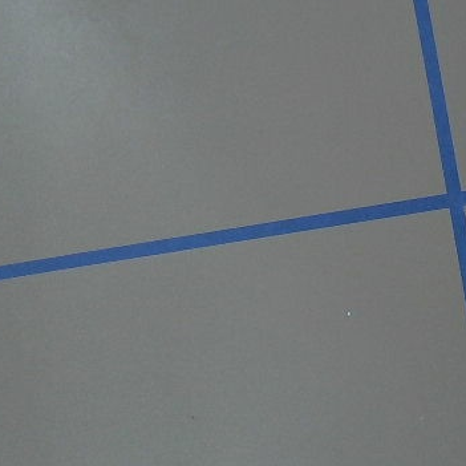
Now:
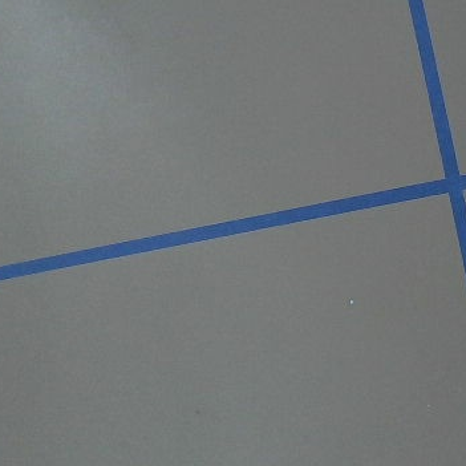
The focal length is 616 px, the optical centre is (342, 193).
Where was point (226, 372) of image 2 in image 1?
[222, 379]
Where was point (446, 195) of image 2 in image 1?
[447, 211]
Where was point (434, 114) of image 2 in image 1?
[438, 128]
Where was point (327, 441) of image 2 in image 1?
[320, 450]
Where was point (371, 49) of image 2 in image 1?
[375, 60]
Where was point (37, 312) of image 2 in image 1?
[34, 314]
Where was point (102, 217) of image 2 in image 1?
[101, 220]
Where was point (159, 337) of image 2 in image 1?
[156, 343]
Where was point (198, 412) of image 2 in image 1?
[193, 417]
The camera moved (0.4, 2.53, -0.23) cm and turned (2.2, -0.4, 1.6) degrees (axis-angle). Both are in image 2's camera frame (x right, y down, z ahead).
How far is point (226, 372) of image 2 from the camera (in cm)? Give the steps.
Same point in image 1: (222, 379)
Lens distortion: small
Without the rotation = (222, 379) rotated by (-2.2, 0.4, -1.6) degrees = (231, 408)
Shift in y = 408 - 372 = 36 px
Pixels from centre = 408 - 193 = 215 px
Depth = (focal length * move down - pixels from centre * move ahead) / shift = (616 * 2.53 - 215 * (-0.23)) / 36 = (1558.48 - (-49.45)) / 36 = 1607.93 / 36 = 44.7 cm
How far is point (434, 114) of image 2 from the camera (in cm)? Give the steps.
Same point in image 1: (438, 128)
Lens distortion: small
Without the rotation = (438, 128) rotated by (-2.2, 0.4, -1.6) degrees = (441, 149)
Shift in y = 149 - 114 = 35 px
Pixels from centre = 149 - 193 = -44 px
Depth = (focal length * move down - pixels from centre * move ahead) / shift = (616 * 2.53 - (-44) * (-0.23)) / 35 = (1558.48 - 10.12) / 35 = 1548.36 / 35 = 44.2 cm
